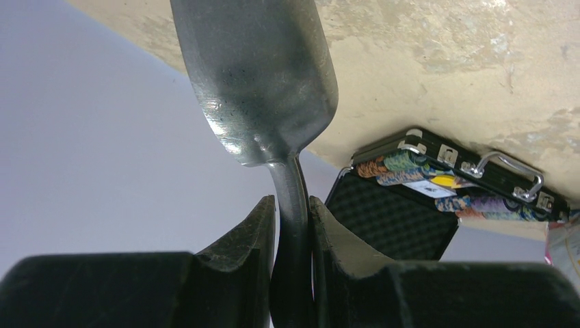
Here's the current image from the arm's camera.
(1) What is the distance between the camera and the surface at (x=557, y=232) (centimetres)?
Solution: 45.3 cm
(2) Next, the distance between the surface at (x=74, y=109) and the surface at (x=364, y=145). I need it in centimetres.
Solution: 50.1 cm
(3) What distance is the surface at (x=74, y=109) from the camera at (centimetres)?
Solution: 48.3 cm
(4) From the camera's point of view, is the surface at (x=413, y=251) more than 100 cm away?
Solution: Nope
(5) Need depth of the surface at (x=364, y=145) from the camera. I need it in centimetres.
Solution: 56.1 cm
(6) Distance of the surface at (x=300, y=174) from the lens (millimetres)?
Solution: 113 mm
